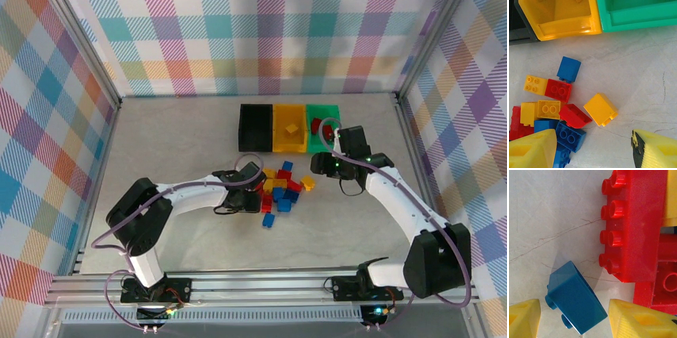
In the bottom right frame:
From the end effector fingertips to the long red brick @ (x=635, y=226) it is 0.063 m.
The gap between the jaw tips and the tilted blue brick @ (x=575, y=303) is about 0.023 m.
